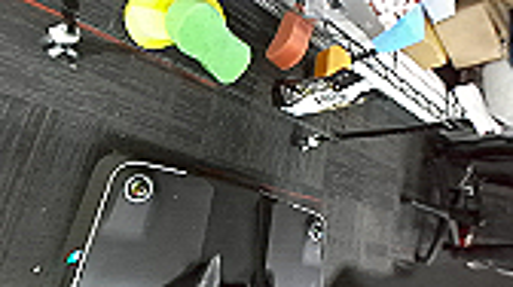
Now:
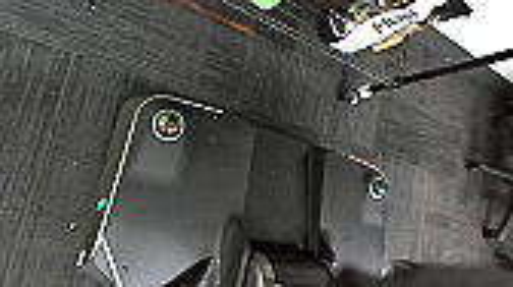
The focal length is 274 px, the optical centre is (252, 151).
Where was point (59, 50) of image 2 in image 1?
[37, 104]
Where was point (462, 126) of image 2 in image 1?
[398, 166]
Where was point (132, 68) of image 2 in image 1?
[105, 120]
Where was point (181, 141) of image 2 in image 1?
[149, 202]
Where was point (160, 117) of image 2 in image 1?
[132, 182]
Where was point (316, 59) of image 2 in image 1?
[273, 110]
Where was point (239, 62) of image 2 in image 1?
[204, 113]
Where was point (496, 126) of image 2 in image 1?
[426, 166]
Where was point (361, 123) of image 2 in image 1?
[311, 165]
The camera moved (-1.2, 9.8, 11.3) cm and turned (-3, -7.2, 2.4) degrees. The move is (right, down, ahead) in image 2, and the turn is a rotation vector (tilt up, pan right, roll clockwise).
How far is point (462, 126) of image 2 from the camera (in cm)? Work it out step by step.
Same point in image 1: (398, 166)
Lens distortion: small
Without the rotation = (398, 166) rotated by (3, 7.2, -2.4) degrees = (446, 145)
Shift in y = 145 − 126 = 19 px
Pixels from centre = 145 − 151 = -6 px
Depth = (focal length × move down − pixels from centre × move ahead) ÷ shift = (274 × 9.8 − (-6) × 11.3) ÷ 19 = (2685.2 − (-67.8)) ÷ 19 = 2753 ÷ 19 = 144.9 cm
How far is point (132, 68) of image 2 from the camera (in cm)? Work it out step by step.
Same point in image 1: (105, 120)
Lens distortion: small
Without the rotation = (105, 120) rotated by (3, 7.2, -2.4) degrees = (145, 113)
Shift in y = 113 − 68 = 45 px
Pixels from centre = 113 − 151 = -38 px
Depth = (focal length × move down − pixels from centre × move ahead) ÷ shift = (274 × 9.8 − (-38) × 11.3) ÷ 45 = (2685.2 − (-429.4)) ÷ 45 = 3114.6 ÷ 45 = 69.2 cm
